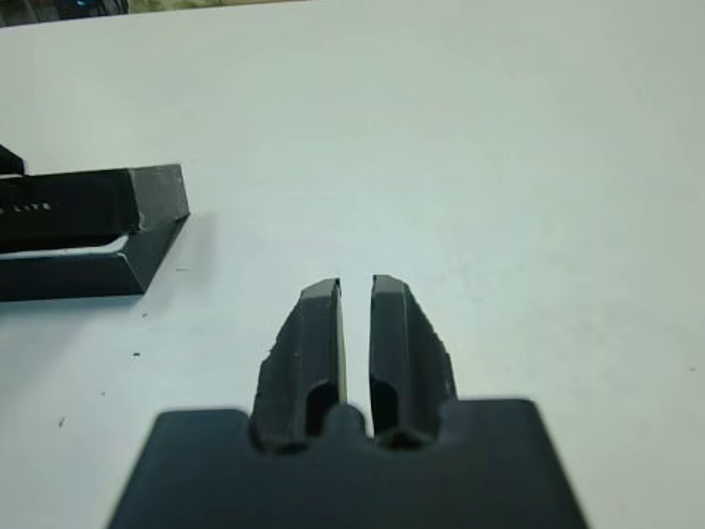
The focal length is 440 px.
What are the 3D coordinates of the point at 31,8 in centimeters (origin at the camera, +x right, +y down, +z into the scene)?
(-221.5, -176.7, 316.7)

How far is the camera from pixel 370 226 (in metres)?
0.242

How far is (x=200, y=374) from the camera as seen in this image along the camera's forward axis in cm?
17.7

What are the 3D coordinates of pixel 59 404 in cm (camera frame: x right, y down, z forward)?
(-11.8, 5.6, 17.2)

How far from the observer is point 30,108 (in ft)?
1.366

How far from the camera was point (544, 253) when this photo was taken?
0.705ft

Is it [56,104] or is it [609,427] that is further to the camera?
[56,104]

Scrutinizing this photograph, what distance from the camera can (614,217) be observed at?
23.2cm

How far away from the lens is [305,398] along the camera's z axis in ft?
0.244

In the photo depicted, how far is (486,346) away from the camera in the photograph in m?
0.175

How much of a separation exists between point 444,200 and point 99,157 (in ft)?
0.829

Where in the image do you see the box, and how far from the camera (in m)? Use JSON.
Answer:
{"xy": [15, 274], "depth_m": 0.211}

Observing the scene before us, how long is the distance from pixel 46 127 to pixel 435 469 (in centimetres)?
44.5

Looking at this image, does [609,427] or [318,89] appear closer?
[609,427]

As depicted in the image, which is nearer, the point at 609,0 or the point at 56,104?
the point at 56,104

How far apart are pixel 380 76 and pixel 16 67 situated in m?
0.423

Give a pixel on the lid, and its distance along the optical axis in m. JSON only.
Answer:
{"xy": [31, 204], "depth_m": 0.207}

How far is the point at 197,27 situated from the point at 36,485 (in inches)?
22.98

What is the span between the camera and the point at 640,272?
0.656 feet
